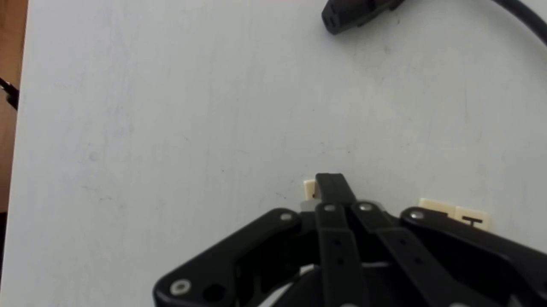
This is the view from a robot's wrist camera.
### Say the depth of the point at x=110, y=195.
That's 0.181 meters.

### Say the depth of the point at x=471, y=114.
That's 0.176 meters.

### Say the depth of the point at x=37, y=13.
That's 0.186 meters.

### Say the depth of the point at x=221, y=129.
That's 0.181 meters.

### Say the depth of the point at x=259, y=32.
That's 0.182 meters.

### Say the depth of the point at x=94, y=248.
That's 0.180 meters.

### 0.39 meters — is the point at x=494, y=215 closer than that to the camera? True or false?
true

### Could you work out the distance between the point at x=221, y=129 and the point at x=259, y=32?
~0.061 meters

